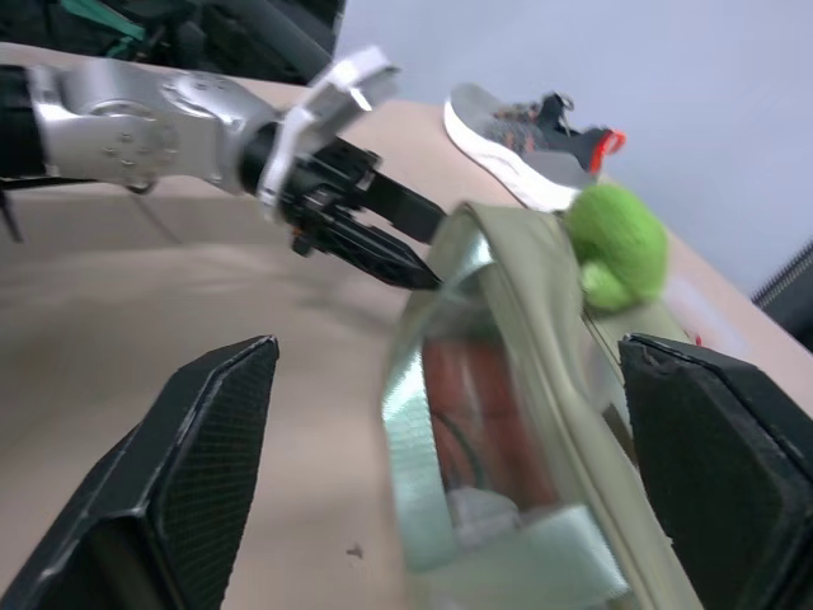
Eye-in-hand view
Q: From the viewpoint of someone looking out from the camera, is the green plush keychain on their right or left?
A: Right
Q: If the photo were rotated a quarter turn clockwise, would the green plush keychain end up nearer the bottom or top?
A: Bottom
